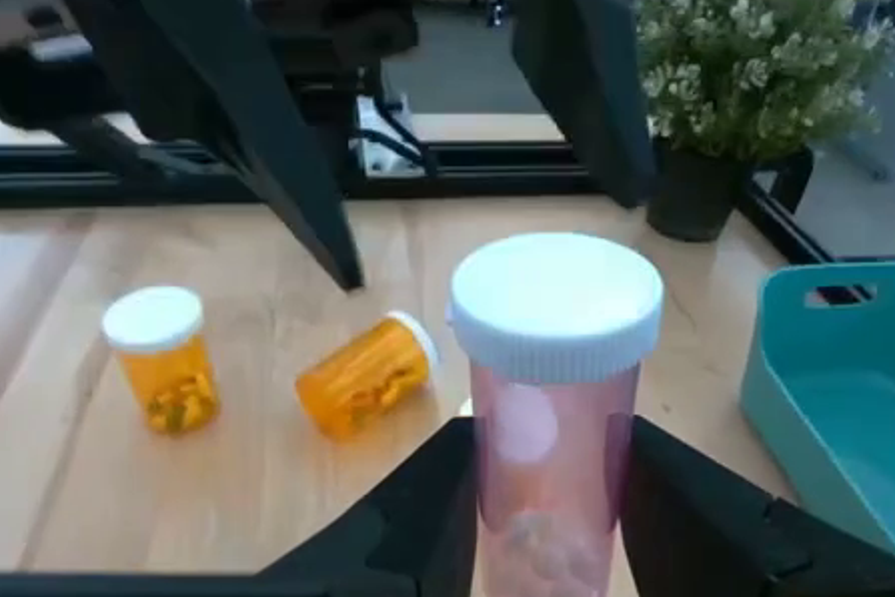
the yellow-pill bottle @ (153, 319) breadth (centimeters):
3.8
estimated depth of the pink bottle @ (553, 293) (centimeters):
7.8
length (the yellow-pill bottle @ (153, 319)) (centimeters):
7.6
